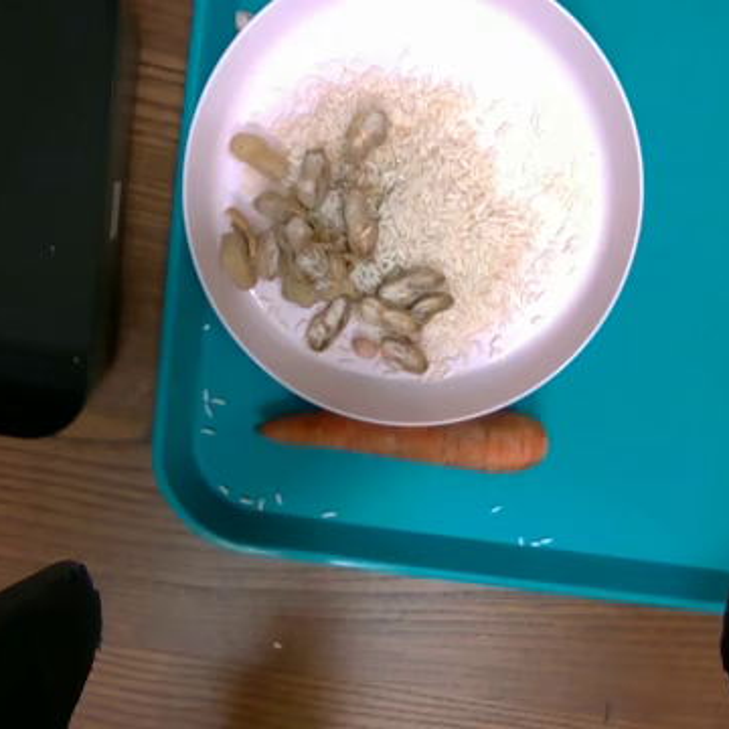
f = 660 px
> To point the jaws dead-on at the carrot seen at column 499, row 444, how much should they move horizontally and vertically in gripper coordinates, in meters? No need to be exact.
Move the gripper 0.04 m to the right and 0.09 m down.
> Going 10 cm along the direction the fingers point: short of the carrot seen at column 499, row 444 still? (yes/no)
Yes.
